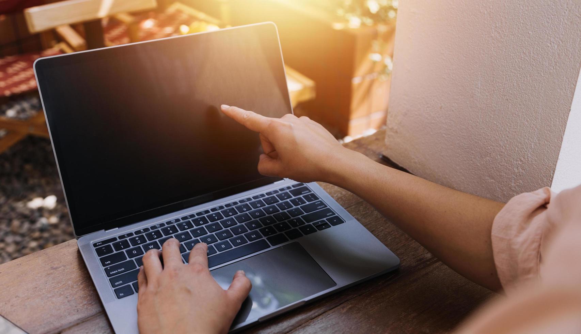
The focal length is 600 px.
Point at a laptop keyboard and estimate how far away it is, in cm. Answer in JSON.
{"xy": [220, 232], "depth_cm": 67.3}
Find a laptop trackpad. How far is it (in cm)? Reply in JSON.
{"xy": [276, 279], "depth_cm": 61.9}
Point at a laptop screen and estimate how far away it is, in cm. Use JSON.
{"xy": [159, 123], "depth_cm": 70.8}
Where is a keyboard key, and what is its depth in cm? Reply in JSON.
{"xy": [237, 252], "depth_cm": 64.8}
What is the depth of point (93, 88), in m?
0.671
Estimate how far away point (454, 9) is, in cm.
73.0
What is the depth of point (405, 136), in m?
0.860
